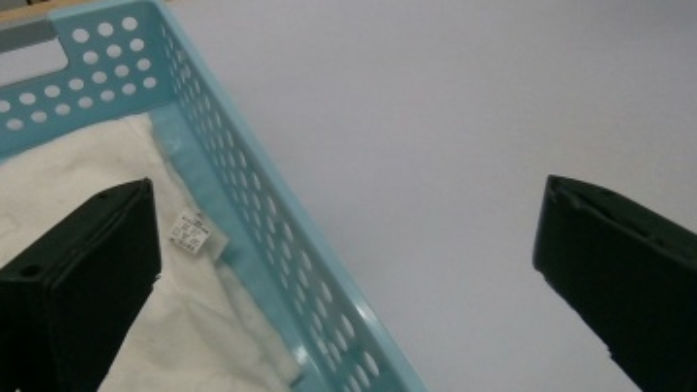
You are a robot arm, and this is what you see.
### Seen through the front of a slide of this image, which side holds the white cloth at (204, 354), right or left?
left

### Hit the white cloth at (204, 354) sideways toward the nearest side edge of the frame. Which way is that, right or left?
left

